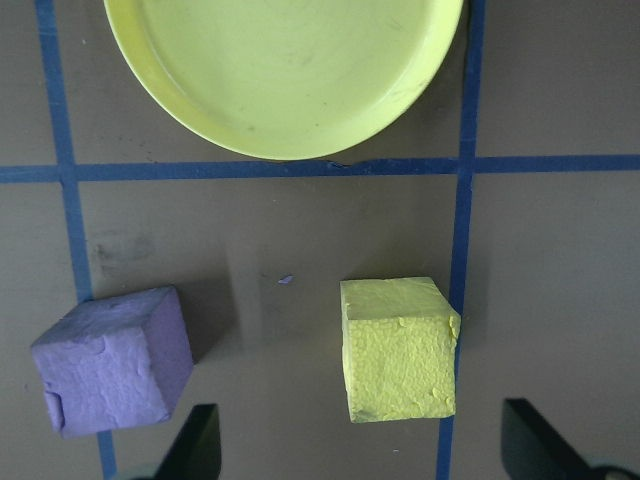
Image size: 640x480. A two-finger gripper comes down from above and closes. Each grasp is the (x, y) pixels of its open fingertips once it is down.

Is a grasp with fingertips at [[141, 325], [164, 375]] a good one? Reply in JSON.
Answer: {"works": false, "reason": "too_narrow"}

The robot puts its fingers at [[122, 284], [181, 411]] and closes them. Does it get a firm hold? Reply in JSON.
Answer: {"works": true}

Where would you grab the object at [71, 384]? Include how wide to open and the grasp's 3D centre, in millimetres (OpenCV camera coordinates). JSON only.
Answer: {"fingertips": [[52, 315], [186, 398]], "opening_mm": 90, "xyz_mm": [-118, 69, 270]}

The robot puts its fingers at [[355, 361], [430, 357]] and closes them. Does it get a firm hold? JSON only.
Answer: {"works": false, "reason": "too_narrow"}

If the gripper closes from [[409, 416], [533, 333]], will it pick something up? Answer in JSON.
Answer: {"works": false, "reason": "slips"}

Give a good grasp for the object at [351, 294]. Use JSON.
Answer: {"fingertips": [[331, 383], [458, 300]]}

